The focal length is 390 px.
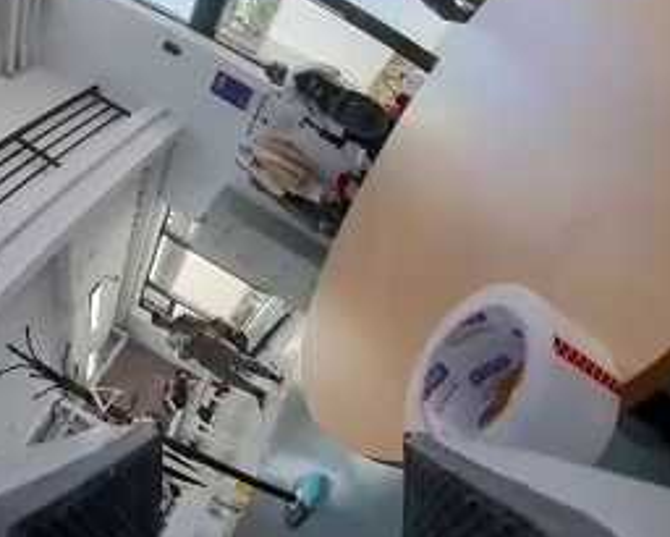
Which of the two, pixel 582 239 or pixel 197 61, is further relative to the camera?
pixel 197 61

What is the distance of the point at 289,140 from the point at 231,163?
90.4 centimetres

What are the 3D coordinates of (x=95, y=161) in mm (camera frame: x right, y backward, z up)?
(-2258, -3260, 1012)

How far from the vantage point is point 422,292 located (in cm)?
50.3

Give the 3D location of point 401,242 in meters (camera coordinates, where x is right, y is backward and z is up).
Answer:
(0.108, -0.638, 0.042)

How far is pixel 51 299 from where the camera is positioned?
367.4 centimetres

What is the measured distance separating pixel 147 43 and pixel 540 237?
4.560m

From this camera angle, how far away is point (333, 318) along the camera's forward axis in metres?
0.762

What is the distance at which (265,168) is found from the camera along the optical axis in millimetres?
4019

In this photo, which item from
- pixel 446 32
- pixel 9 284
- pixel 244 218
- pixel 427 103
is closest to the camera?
pixel 427 103

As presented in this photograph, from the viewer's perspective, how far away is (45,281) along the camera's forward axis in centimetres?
338.6

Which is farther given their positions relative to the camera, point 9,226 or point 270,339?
point 270,339

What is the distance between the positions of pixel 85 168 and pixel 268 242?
7.675 feet

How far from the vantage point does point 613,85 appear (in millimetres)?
327

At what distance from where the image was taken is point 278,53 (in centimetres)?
374.7

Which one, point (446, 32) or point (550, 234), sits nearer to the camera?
point (550, 234)

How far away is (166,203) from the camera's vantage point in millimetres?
5124

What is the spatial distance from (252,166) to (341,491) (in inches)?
127.43

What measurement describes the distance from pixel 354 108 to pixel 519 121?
2.518 metres

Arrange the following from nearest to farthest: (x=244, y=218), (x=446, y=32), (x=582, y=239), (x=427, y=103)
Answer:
(x=582, y=239)
(x=427, y=103)
(x=446, y=32)
(x=244, y=218)

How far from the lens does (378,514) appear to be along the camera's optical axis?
155.5 cm

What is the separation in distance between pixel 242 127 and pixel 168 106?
931 mm

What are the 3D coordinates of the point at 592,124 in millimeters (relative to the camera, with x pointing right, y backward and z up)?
(250, -339, 133)
